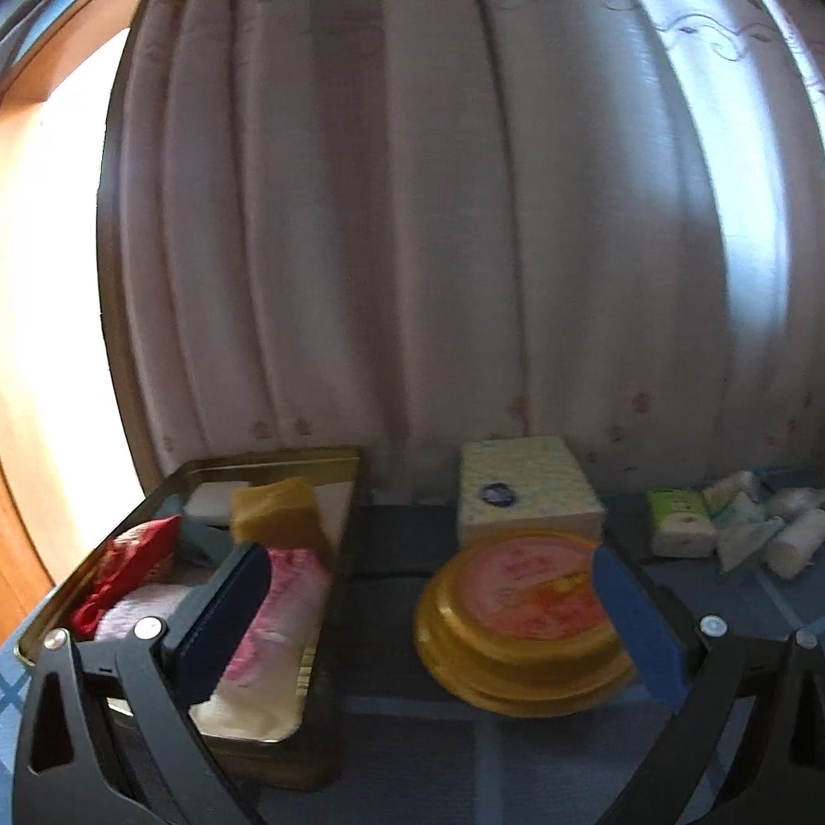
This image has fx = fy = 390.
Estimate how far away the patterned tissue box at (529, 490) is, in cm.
26.6
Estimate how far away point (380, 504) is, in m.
0.363
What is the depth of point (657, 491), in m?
0.276
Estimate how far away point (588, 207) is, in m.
0.242
